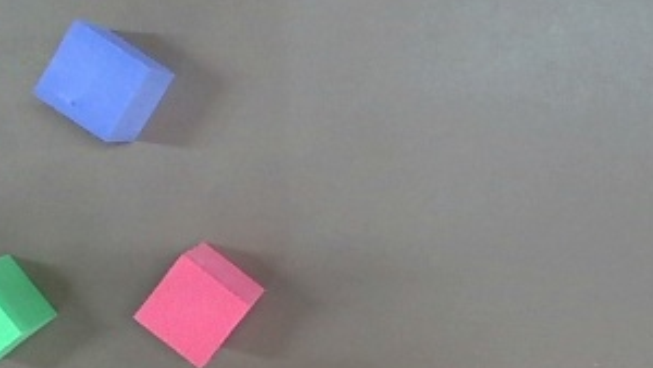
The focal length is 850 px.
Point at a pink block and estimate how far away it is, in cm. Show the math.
Location: (205, 295)
Edge pixels: (167, 342), (230, 264)
Size in the image = sqrt((230 - 167)^2 + (342 - 264)^2) = 100 px
True size: about 7.2 cm
Depth = focal length * true size / size in the image = 850 * 7.2 / 100 = 61.2 cm
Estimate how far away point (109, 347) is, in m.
0.660
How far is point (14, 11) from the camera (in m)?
0.617
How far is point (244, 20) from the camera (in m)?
0.618
